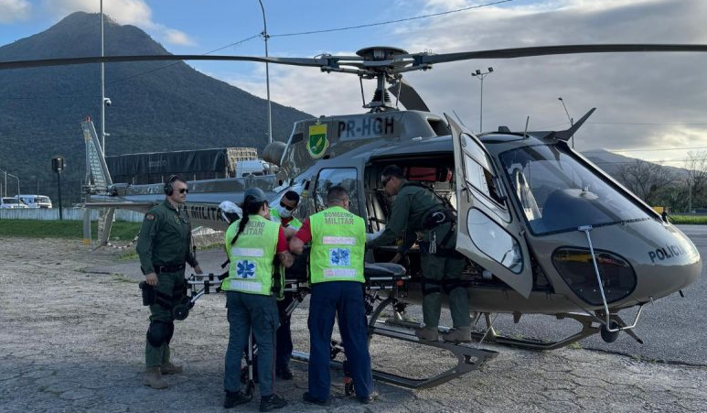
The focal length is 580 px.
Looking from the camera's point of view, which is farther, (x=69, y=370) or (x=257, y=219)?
(x=69, y=370)

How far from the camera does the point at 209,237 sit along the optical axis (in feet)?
65.9

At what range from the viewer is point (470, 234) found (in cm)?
451

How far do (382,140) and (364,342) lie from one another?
2443mm

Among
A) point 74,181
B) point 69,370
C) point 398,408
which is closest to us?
point 398,408

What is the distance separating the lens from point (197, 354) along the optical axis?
655 cm

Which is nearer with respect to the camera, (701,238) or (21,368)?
(21,368)

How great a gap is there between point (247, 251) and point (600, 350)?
4.28m

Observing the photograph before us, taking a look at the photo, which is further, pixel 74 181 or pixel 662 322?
pixel 74 181

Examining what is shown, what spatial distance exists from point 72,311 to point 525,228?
7310 mm

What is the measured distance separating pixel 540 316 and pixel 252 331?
200 inches

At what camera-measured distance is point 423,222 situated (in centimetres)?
505

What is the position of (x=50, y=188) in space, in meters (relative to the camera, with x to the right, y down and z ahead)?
(-37.69, -2.28, 71.84)

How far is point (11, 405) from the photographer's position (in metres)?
4.91

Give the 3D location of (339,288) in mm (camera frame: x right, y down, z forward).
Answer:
(-116, 694, 4882)

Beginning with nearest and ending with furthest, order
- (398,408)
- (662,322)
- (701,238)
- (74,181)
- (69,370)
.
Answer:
(398,408) < (69,370) < (662,322) < (701,238) < (74,181)

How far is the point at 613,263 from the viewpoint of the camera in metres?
4.56

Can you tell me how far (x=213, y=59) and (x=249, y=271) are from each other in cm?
263

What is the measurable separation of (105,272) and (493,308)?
11530 millimetres

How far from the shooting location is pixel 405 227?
16.8ft

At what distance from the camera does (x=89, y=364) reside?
6.13m

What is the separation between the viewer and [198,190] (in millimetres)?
8923

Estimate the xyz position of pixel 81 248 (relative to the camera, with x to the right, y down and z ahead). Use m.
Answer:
(-9.59, 1.48, 20.38)
